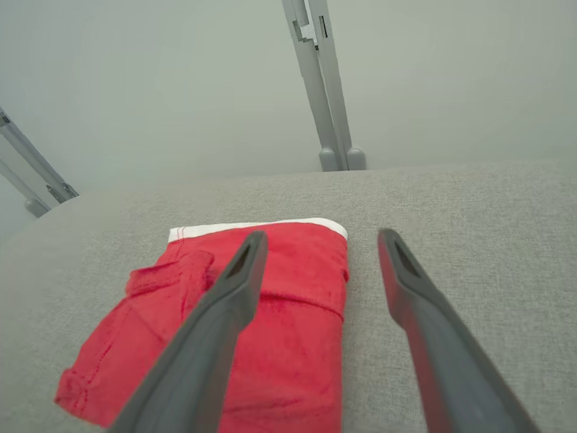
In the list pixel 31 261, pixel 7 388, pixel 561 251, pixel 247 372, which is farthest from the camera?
pixel 31 261

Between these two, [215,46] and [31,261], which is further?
[215,46]

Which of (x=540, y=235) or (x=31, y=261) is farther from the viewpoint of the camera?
(x=31, y=261)

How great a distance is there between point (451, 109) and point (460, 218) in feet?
1.274

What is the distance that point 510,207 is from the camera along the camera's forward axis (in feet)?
0.803

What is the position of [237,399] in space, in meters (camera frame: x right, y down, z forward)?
(-0.026, 0.095, 0.155)

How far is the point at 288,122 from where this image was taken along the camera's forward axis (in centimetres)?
68.9

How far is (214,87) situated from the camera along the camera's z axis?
2.269ft

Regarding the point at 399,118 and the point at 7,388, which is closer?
the point at 7,388

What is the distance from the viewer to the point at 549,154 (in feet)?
1.729

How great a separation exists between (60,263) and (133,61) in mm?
533

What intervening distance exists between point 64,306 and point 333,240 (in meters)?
0.299

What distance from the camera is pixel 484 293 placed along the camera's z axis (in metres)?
0.194

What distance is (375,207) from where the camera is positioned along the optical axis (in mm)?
297

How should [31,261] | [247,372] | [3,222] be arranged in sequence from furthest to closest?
1. [3,222]
2. [31,261]
3. [247,372]

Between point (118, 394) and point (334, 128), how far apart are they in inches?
23.80

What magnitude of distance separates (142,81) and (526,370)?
2.865 ft

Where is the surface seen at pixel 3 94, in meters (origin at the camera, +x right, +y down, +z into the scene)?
(-0.882, -0.379, 0.944)

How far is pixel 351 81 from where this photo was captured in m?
0.569

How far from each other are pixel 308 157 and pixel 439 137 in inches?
11.84

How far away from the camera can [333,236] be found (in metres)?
0.237

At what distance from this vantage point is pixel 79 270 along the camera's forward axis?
371mm

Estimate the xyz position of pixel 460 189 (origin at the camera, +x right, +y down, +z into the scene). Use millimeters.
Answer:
(175, -28, 287)
